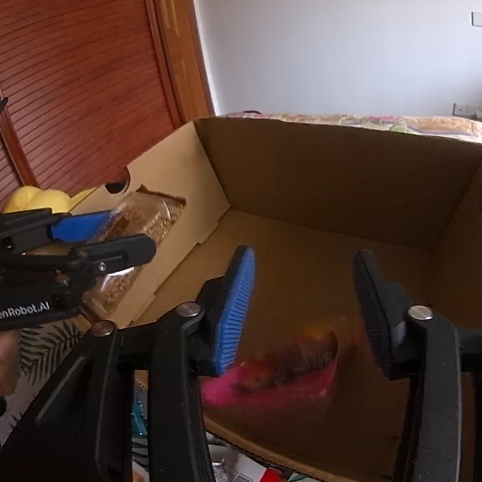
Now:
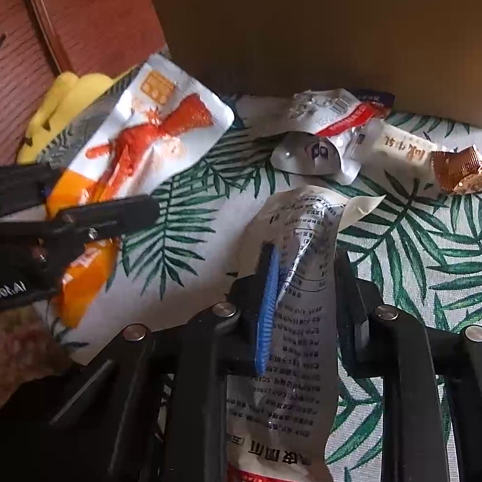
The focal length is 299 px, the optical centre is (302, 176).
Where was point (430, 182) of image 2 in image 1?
out of view
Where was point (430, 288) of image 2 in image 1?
out of view
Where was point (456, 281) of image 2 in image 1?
out of view
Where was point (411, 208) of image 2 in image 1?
out of view
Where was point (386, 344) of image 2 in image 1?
on the gripper
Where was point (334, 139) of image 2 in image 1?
out of view
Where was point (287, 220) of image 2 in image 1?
out of view
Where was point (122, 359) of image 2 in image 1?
on the gripper
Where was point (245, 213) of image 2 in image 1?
out of view
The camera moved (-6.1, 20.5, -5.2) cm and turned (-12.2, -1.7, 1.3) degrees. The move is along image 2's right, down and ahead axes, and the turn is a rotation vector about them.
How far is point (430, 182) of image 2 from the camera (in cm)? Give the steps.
Match in image 1: out of view, so can't triangulate
Estimated depth ≈ 16.1 cm
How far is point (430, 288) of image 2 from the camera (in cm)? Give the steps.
Match in image 1: out of view, so can't triangulate
Estimated depth ≈ 12.2 cm
